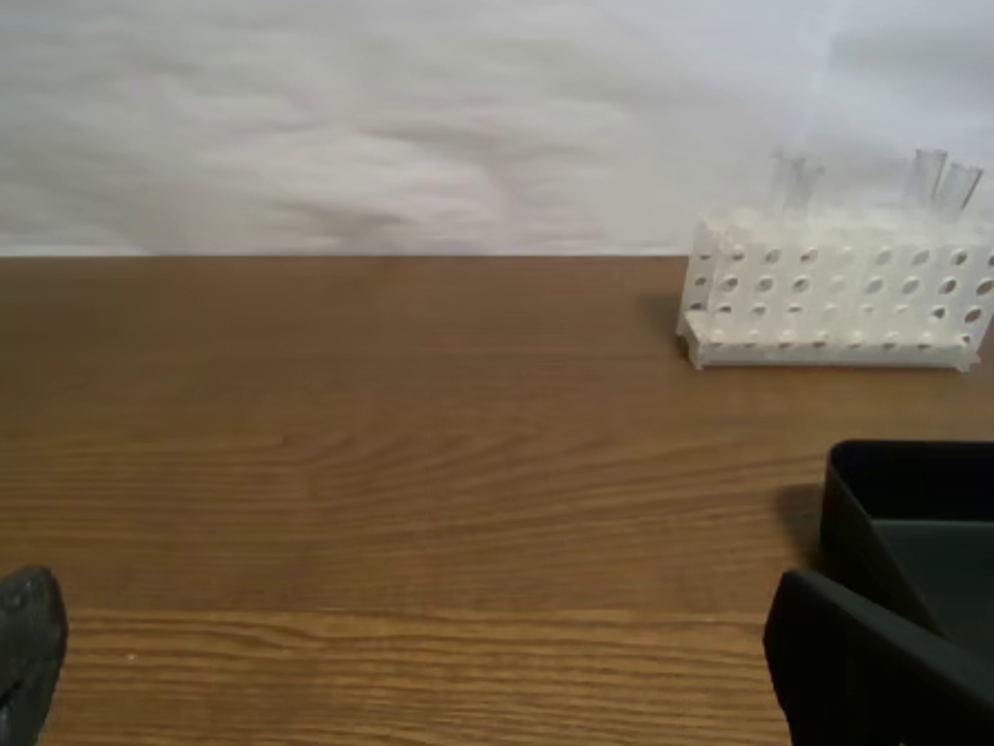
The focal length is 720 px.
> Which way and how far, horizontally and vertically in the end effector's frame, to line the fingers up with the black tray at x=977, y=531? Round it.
Aligning the claw with the black tray at x=977, y=531 in the gripper's own frame takes 25 cm right and 15 cm down.
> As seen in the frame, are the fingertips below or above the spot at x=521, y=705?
In the frame, the fingertips are above the spot at x=521, y=705.
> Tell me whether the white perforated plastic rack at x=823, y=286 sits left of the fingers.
No
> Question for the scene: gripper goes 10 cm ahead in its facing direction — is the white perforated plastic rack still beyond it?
Yes
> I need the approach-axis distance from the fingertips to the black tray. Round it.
21 cm from the fingertips.
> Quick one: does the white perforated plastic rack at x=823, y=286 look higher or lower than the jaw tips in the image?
In the image, the white perforated plastic rack at x=823, y=286 appears higher than the jaw tips.
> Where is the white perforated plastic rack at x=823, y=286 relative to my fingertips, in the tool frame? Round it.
It's 23 cm right, 9 cm down and 35 cm forward in the gripper's frame.
